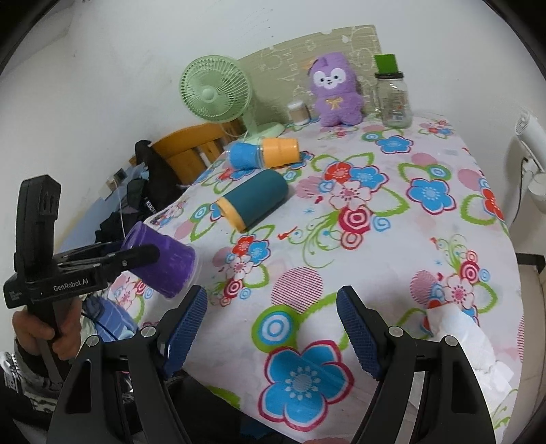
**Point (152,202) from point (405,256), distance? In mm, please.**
1117 mm

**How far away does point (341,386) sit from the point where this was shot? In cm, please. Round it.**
14 cm

